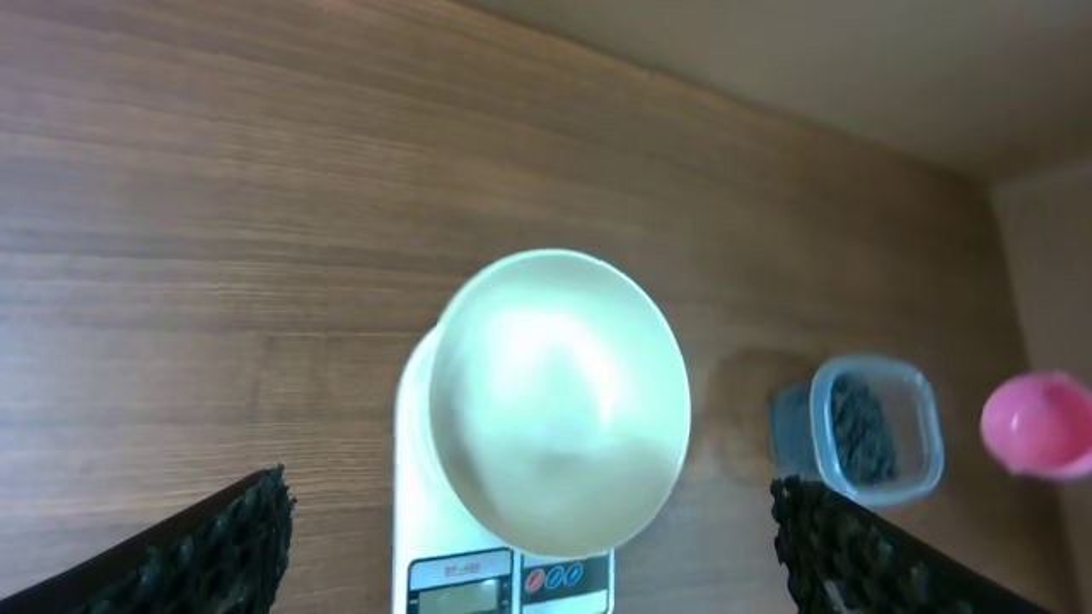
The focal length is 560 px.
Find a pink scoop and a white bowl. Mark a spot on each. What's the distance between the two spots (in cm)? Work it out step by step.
Pink scoop: at (1036, 415), depth ≈ 40.8 cm
White bowl: at (558, 391), depth ≈ 37.6 cm
Difference in the image plane ≈ 35.7 cm
Depth difference = 40.8 − 37.6 = 3.2 cm
Straight-line distance = √(difference in the image plane² + depth difference²) = √(35.7² + 3.2²) = 35.8 cm
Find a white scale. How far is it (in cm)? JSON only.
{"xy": [461, 573], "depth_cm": 33.4}
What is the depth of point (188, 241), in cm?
32.4
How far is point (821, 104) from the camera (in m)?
0.620
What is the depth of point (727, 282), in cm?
52.3
